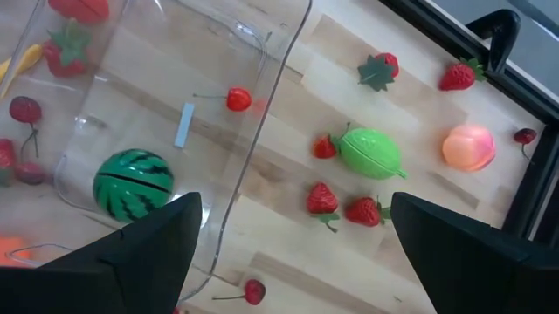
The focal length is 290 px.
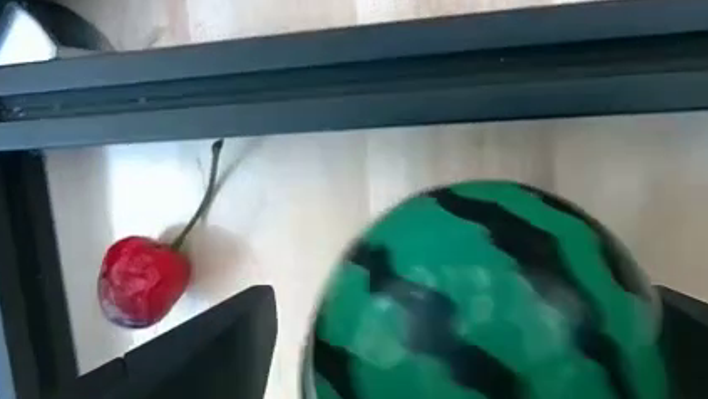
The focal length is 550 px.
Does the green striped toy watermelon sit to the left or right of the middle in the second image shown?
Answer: right
